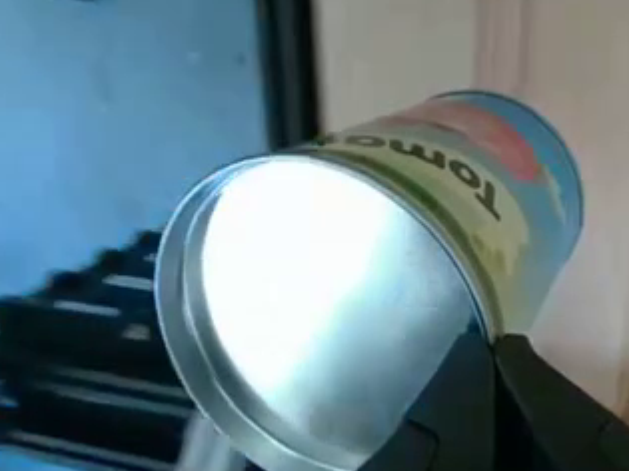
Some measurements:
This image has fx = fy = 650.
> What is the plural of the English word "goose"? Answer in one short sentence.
The plural of "goose" is "geese".
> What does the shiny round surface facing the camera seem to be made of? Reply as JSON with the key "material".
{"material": "metal"}
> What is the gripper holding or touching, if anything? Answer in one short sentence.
The gripper appears to be holding a can by its rim.
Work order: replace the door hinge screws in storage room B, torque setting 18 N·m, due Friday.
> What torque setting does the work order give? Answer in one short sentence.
The torque setting is 18 N·m.
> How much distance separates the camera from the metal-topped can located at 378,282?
5 in
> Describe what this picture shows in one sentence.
A can with a colourful label is tilted so its shiny round end faces the camera, with dark gripper fingers at the lower right and a blurry background of blue, black and pale areas.
